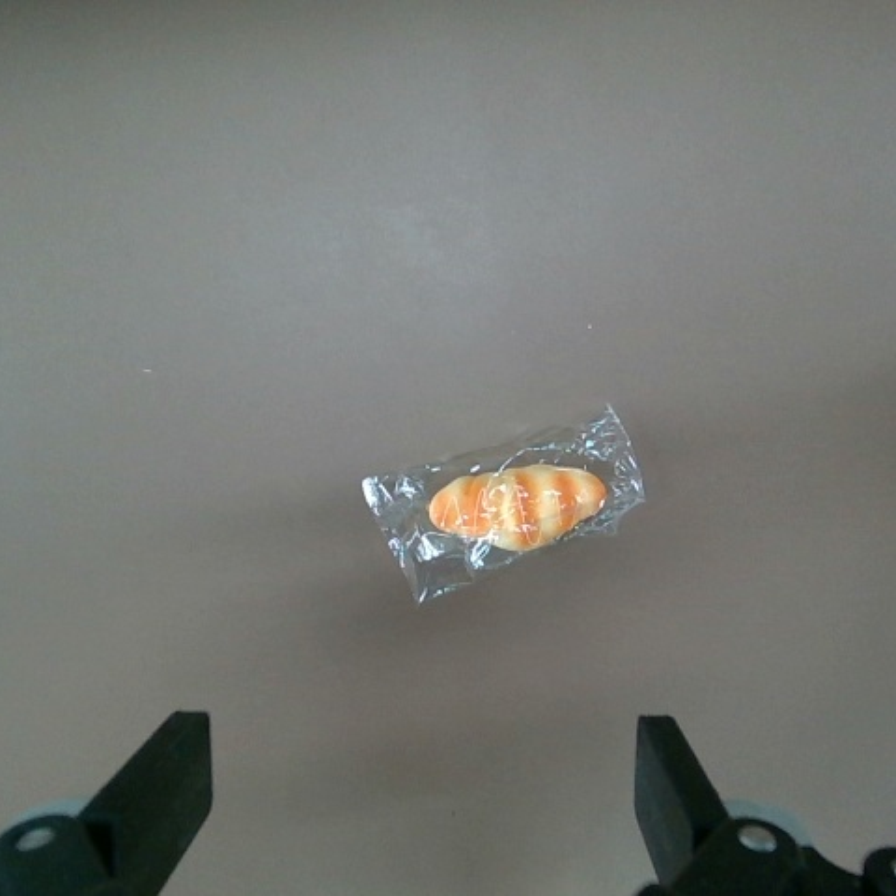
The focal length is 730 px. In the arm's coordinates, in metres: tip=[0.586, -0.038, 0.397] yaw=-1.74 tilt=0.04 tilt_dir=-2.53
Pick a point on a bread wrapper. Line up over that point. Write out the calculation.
Bread wrapper: pixel (504, 501)
Where the gripper would land: (437, 424)
Error right in the image ≈ 0.048 m
Error up in the image ≈ -0.052 m
Image right, in the arm's axes = (cos(yaw), sin(yaw)) = (cos(-1.74), sin(-1.74)) = (-0.168, -0.986)
Image up, in the arm's axes = (-sin(yaw), cos(yaw)) = (0.986, -0.168)
Move = error right · image right + error up · image up = 0.048 · (-0.168, -0.986) + (-0.052) · (0.986, -0.168) = (-0.059, -0.039) m
Target = tip + move = (0.586, -0.038) + (-0.059, -0.039) = (0.527, -0.077) m
Length of the move = √((-0.059)² + (-0.039)²) = 0.071 m
Already lined up (within 0.02 m)? 0.071 ≥ 0.02, so no
